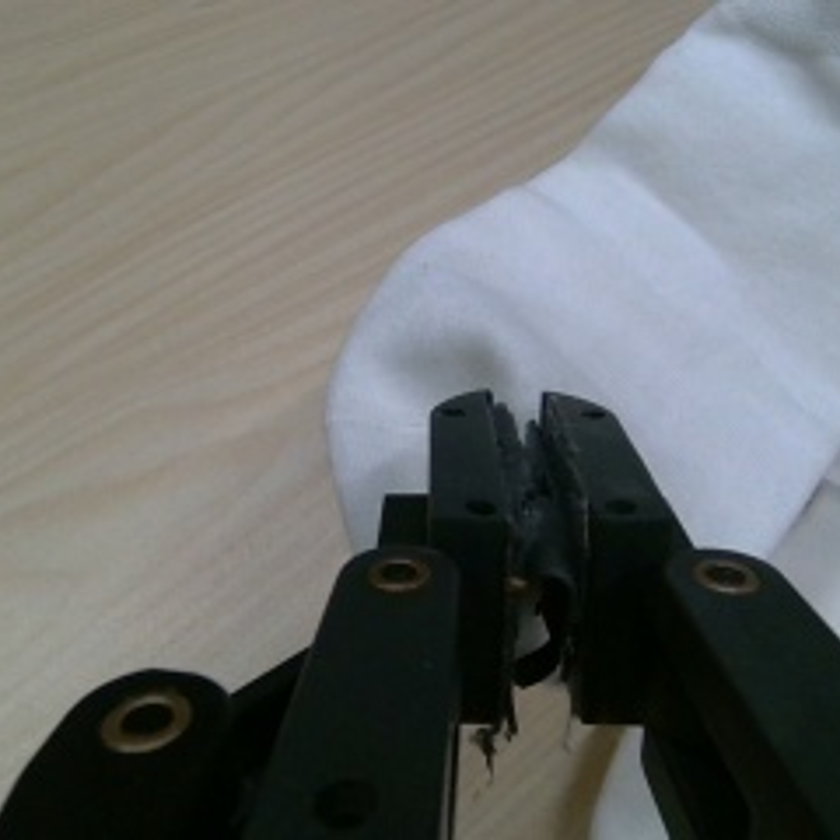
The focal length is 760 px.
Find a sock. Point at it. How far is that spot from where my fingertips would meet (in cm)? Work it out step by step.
Where the fingertips would meet: pixel (516, 470), depth ≈ 11.4 cm
Sock: pixel (810, 190), depth ≈ 14.8 cm
Forward = object depth − fingertip depth = 14.8 − 11.4 = 3.4 cm
Right of the fingertips ≈ 6.1 cm
Down from the fingertips ≈ -5.3 cm
Total distance = √(forward² + right² + down²) = √(3.4² + 6.1² + (-5.3)²) = 8.8 cm
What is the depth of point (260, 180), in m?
0.24
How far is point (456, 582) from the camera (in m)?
0.07
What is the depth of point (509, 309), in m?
0.13
